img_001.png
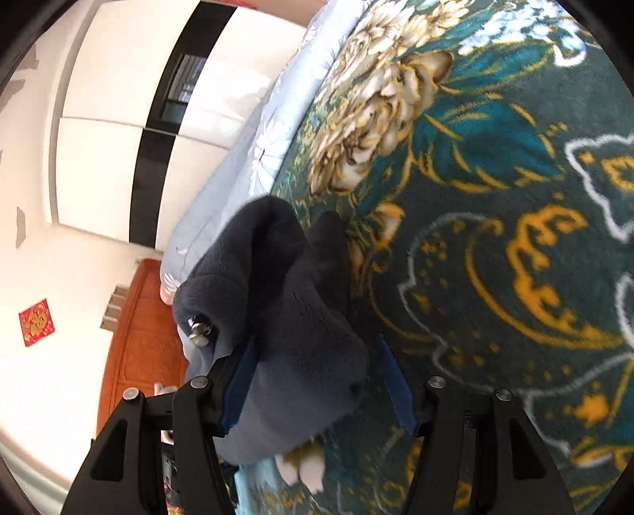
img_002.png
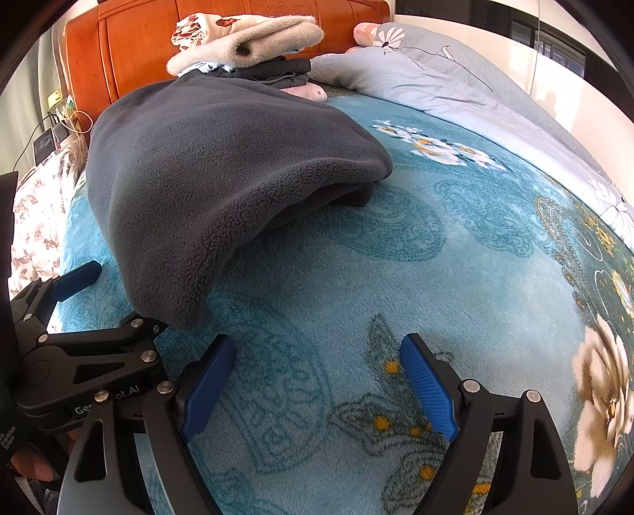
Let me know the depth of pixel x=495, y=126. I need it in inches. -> about 13.5 inches
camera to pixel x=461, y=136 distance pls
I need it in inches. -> about 13.7 inches
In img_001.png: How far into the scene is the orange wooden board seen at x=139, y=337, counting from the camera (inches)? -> about 46.2 inches
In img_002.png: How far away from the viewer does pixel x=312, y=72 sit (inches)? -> about 24.9 inches
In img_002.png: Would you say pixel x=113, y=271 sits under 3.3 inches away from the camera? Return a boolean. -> false
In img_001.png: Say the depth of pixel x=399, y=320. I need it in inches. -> about 4.8 inches
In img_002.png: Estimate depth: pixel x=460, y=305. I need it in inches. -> about 4.8 inches
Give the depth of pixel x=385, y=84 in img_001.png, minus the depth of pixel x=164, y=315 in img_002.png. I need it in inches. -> 4.2 inches
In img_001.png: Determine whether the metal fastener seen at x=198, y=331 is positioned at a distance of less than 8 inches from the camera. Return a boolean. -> true
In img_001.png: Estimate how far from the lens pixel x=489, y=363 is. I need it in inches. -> about 2.8 inches
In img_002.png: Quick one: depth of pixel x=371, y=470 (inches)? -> about 2.8 inches
